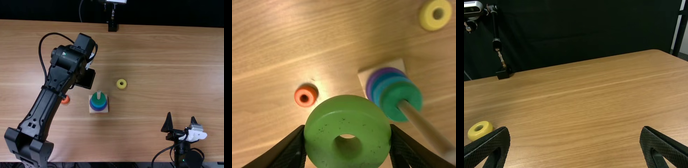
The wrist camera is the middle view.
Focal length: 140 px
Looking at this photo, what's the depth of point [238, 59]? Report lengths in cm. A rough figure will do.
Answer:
26
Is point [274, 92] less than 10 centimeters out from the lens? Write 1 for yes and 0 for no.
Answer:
0
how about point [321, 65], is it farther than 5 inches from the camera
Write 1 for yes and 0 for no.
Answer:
1
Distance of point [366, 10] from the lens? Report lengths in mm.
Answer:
239
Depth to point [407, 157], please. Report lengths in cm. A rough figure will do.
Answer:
6
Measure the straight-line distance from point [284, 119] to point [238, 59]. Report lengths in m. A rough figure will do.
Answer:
0.15
